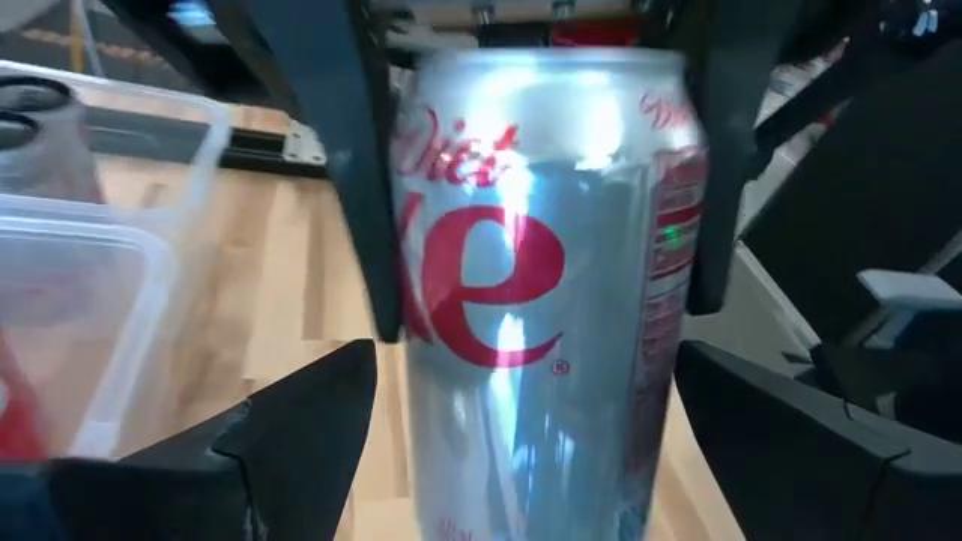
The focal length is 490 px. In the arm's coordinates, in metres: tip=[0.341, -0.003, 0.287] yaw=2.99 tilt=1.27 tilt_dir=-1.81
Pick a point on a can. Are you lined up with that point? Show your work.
Can: at (541, 271)
Where the gripper would land if it went straight down: (530, 360)
Error right in the picture ≈ -0.009 m, after correcting for the viewing angle (in raw pixels, the point is right of the landing spot)
Error up in the picture ≈ -0.009 m, after correcting for the viewing angle (in raw pixels, the point is above the landing spot)
Picture right, in the arm's axes = (cos(yaw), sin(yaw)) = (cos(2.99), sin(2.99)) = (-0.989, 0.151)
Picture up, in the arm's axes = (-sin(yaw), cos(yaw)) = (-0.151, -0.989)
Move = error right × picture right + error up × picture up = -0.009 × (-0.989, 0.151) + (-0.009) × (-0.151, -0.989) = (0.010, 0.008) m
New position = tip + move = (0.341, -0.003) + (0.010, 0.008) = (0.351, 0.005) m
Distance to move = √(0.010² + 0.008²) = 0.013 m
Lined up (within 0.02 m)? 0.013 < 0.02, so yes
